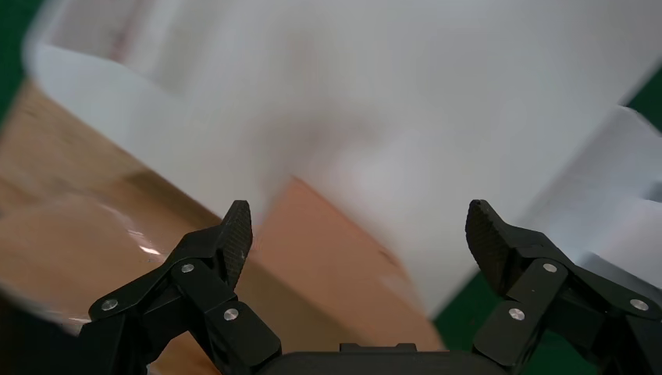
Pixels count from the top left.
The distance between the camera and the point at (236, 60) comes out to thirty-seven centimetres.
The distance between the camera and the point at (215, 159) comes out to forty centimetres.
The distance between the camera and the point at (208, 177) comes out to forty-one centimetres.
